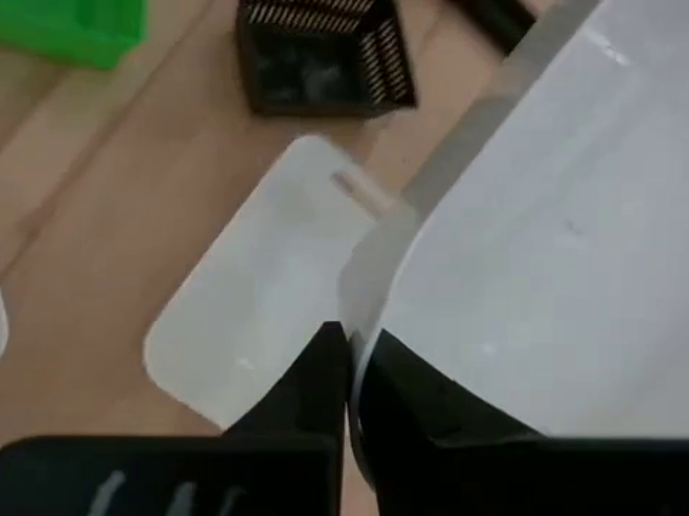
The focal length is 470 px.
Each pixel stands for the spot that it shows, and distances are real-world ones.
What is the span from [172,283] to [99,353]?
0.220 ft

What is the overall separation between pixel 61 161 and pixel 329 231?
0.204 m

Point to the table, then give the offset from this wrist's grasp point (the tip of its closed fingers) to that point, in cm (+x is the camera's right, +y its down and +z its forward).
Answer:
(128, 215), offset (-15.2, -4.9, 20.5)

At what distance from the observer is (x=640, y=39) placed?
5.99 inches

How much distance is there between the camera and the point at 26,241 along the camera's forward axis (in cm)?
27.8

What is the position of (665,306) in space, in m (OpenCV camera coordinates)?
(0.115, 0.017, 0.178)

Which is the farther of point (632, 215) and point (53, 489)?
point (632, 215)

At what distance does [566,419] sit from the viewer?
0.175m

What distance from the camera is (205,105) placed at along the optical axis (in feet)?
1.179

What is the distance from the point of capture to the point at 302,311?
0.365 m

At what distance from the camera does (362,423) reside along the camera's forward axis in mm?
90

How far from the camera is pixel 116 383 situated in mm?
294

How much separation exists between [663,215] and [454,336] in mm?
85

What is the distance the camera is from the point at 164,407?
0.308 metres

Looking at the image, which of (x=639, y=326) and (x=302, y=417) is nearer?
(x=302, y=417)

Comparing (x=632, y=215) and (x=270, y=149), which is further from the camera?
(x=270, y=149)

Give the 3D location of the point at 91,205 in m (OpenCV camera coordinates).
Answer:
(-0.172, -0.036, 0.302)

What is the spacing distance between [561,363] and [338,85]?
33.7cm
